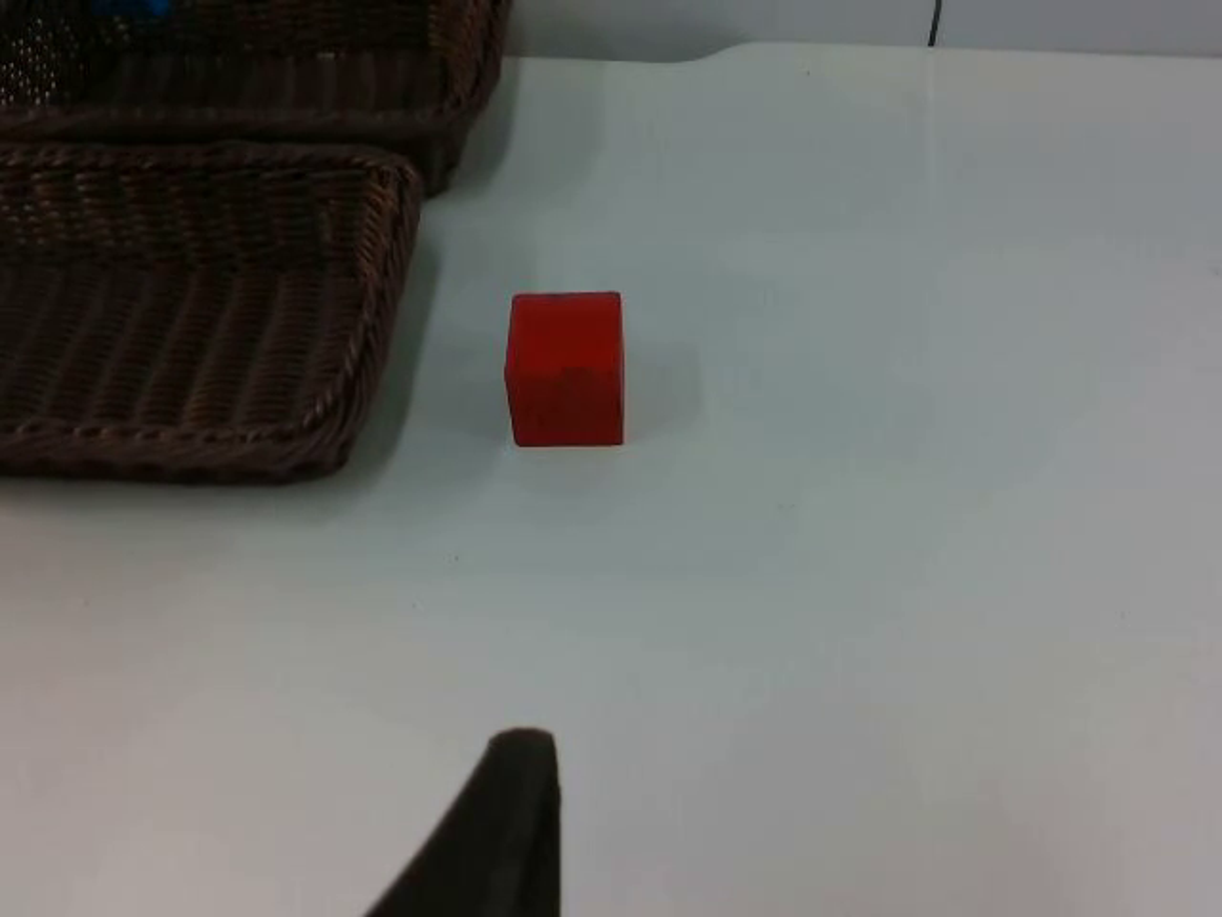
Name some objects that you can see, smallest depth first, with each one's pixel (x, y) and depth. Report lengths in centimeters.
1. red cube: [564, 371]; 48.2 cm
2. brown wicker basket: [216, 312]; 56.6 cm
3. brown wicker basket: [407, 77]; 68.6 cm

